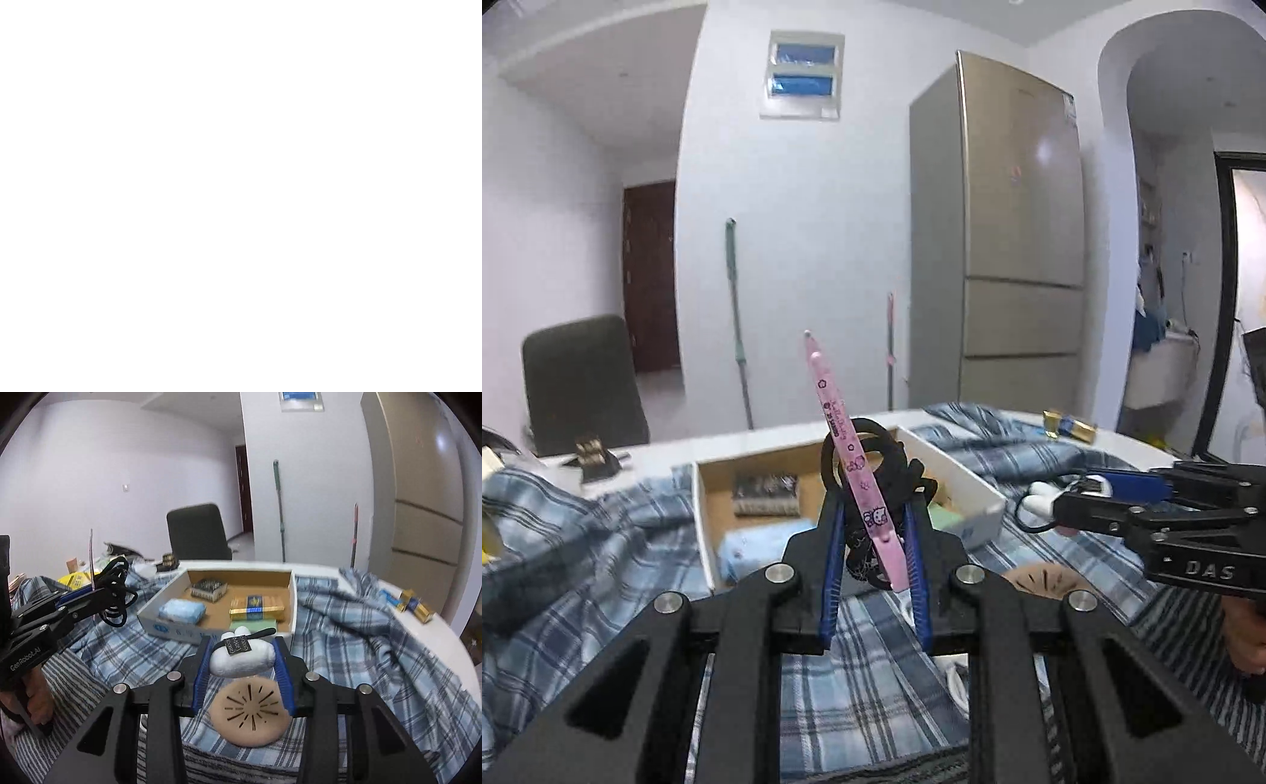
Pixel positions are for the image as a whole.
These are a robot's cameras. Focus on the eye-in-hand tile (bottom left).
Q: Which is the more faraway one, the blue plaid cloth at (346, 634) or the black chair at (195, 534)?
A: The black chair.
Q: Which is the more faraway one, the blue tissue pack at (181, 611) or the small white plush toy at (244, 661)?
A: The blue tissue pack.
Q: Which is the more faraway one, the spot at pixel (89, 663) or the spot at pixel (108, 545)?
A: The spot at pixel (108, 545).
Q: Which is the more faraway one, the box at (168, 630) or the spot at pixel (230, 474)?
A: The spot at pixel (230, 474).
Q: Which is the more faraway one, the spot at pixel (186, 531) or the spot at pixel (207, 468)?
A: The spot at pixel (207, 468).
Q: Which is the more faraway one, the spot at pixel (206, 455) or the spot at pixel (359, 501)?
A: The spot at pixel (206, 455).
